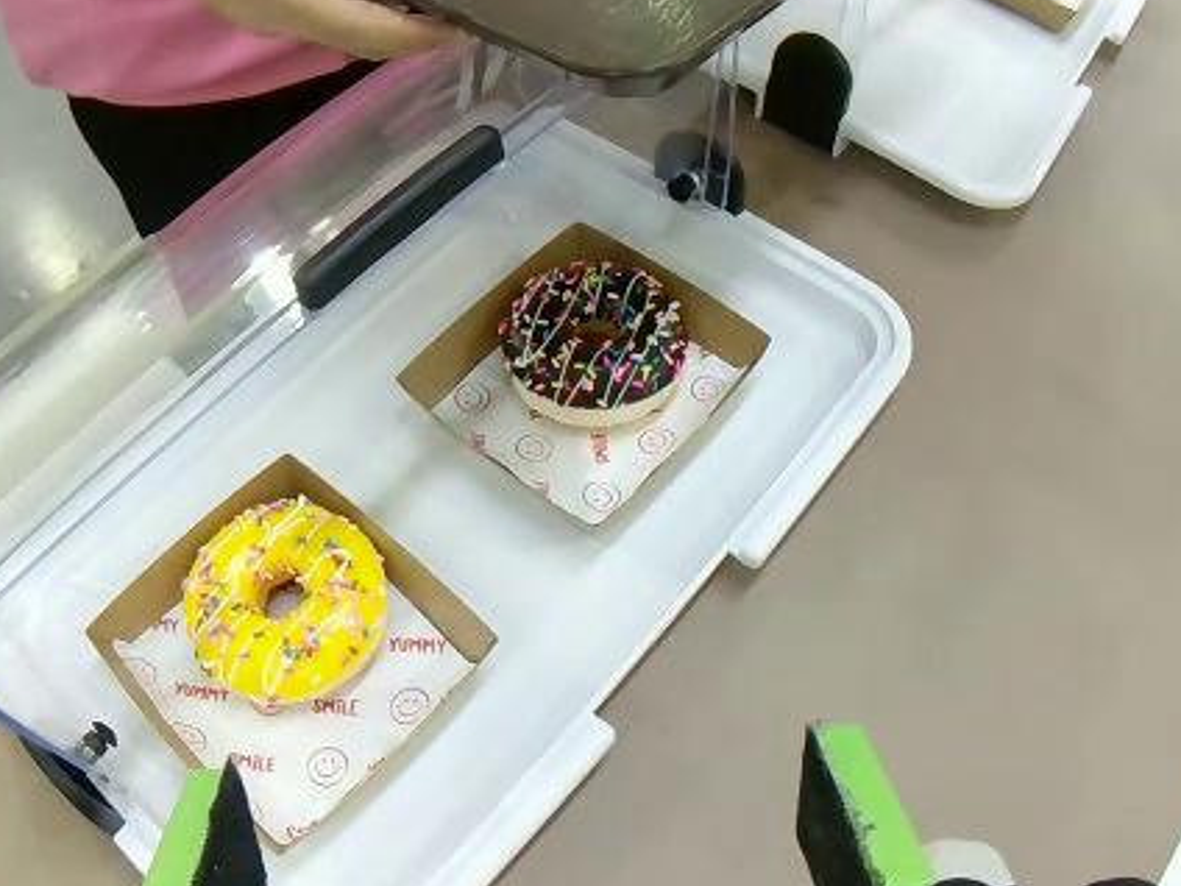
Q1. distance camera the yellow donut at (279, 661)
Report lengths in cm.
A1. about 41.9 cm

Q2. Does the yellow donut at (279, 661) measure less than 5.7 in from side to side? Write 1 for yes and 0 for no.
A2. 1

